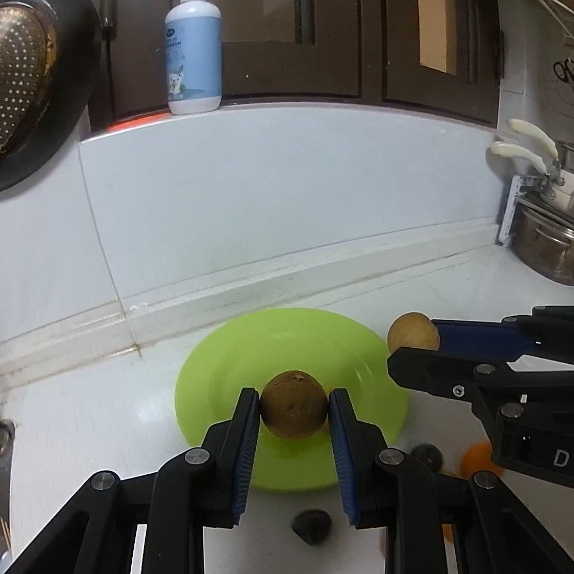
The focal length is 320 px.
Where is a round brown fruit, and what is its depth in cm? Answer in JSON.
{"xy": [292, 400], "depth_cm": 10.6}
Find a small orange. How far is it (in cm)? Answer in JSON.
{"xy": [476, 459], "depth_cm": 19.7}
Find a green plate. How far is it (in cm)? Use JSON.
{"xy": [261, 344], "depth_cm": 33.6}
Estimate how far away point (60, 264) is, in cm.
26.3
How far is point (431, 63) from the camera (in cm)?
36.9
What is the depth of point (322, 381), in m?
0.30
